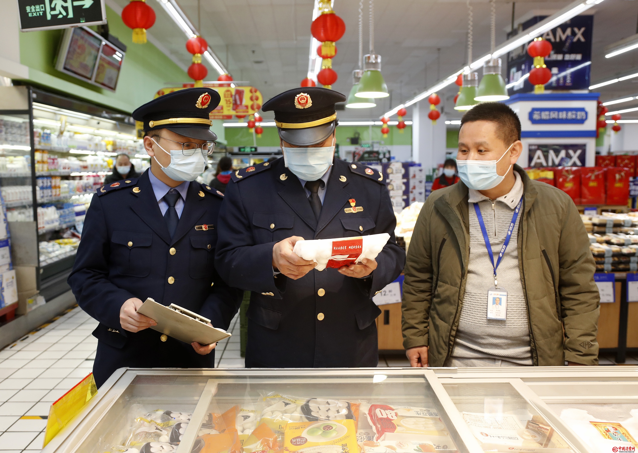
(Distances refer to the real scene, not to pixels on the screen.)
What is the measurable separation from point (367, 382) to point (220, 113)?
9.11m

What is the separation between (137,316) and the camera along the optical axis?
61.4 inches

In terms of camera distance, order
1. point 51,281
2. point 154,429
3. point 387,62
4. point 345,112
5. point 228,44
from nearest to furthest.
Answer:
point 154,429 < point 51,281 < point 228,44 < point 387,62 < point 345,112

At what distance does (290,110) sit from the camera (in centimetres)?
171

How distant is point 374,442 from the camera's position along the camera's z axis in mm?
1289

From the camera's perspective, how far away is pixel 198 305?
1.90m

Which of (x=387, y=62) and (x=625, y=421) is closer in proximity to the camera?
(x=625, y=421)

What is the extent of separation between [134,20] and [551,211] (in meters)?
3.90

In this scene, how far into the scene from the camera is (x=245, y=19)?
9805mm

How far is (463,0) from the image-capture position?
876cm

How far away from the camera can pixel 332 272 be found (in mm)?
1769

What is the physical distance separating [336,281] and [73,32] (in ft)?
21.4

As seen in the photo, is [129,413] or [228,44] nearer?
[129,413]

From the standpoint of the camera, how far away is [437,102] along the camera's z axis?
1091 cm

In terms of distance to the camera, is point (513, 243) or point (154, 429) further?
point (513, 243)

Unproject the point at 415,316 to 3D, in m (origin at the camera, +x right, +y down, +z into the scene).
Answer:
(0.46, 0.43, 2.10)

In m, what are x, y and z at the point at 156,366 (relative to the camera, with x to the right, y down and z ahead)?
(-0.68, 0.59, 1.85)

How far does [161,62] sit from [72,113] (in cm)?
587

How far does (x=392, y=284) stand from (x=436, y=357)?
2.24 meters

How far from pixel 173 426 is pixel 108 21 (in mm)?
9257

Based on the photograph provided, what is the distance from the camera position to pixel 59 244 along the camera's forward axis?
21.5 ft

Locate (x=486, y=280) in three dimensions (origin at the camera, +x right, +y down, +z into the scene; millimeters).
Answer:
(718, 233, 1883)

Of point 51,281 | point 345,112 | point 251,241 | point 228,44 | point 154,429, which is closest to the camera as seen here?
point 154,429
